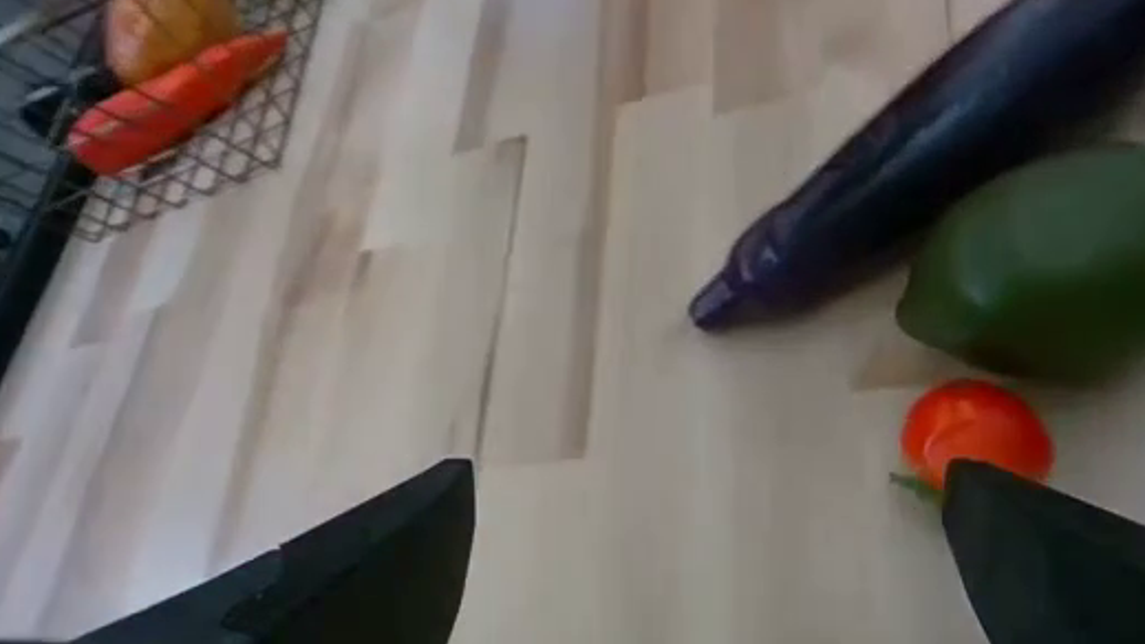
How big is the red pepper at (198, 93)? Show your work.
Physical size: about 13.8 cm
Endpoints: (74, 155), (281, 52)
Size in pixels = sqrt((281 - 74)^2 + (155 - 52)^2) = 231 px
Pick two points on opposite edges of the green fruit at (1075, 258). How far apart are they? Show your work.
Physical size: about 5.7 cm
Endpoints: (1018, 374), (1133, 143)
Size in pixels = sqrt((1133 - 1018)^2 + (374 - 143)^2) = 258 px
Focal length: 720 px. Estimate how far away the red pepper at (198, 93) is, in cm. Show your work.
Depth = focal length * physical size / size in pixels = 720 * 13.8 / 231 = 43.0 cm
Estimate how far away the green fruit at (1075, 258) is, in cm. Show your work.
Depth = focal length * physical size / size in pixels = 720 * 5.7 / 258 = 15.9 cm
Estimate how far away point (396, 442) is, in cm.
27.5
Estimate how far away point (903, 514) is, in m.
0.191
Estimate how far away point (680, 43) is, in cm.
30.4
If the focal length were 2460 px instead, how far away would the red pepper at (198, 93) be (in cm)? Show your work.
Depth = focal length * physical size / size in pixels = 2460 * 13.8 / 231 = 147.0 cm
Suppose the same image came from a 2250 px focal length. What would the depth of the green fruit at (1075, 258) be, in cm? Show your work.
Depth = focal length * physical size / size in pixels = 2250 * 5.7 / 258 = 49.7 cm
